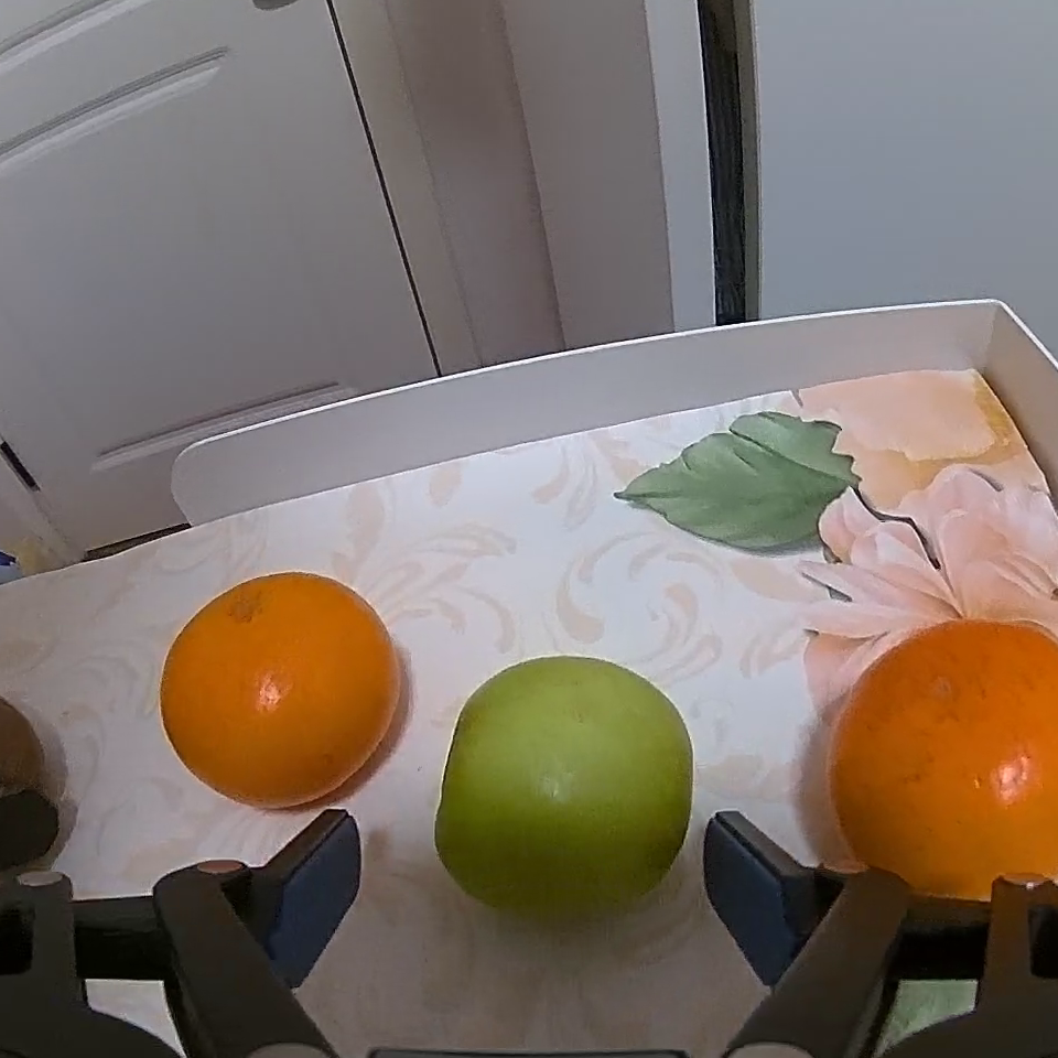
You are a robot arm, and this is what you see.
Which side of the floral cloth @ column 899, row 538 would you tap to send it toward the middle of the picture, right or left?
A: left
B: right
B

If this photo were placed immediately to the right of another photo, would the floral cloth @ column 899, row 538 be closer to the join than to this photo's outer edge?
A: yes
B: no
B

